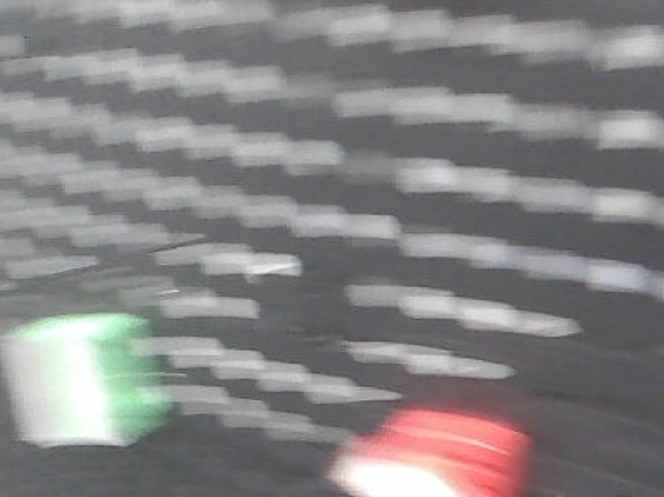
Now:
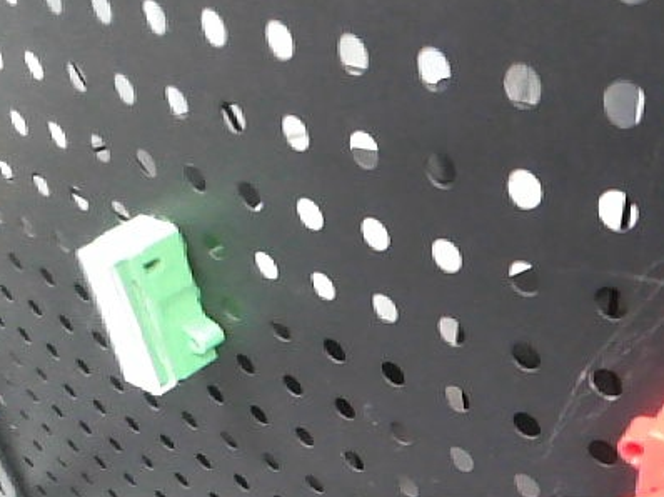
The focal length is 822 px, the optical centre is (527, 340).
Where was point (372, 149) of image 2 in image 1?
[299, 271]
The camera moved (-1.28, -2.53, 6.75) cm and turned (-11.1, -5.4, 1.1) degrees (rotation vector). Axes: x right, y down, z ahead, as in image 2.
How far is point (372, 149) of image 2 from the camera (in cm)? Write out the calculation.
In image 1: (299, 271)
Lens distortion: small
Corrected for the turn = (299, 271) rotated by (11.1, 5.4, -1.1) degrees = (371, 113)
Disparity in y = 113 − 149 = -36 px
Pixels from centre = 113 − 340 = -227 px
Depth = (focal length × move down − pixels from centre × move ahead) / disparity = (822 × (-2.53) − (-227) × 6.75) / (-36) = (-2079.66 − (-1532.25)) / (-36) = -547.41 / (-36) = 15.2 cm
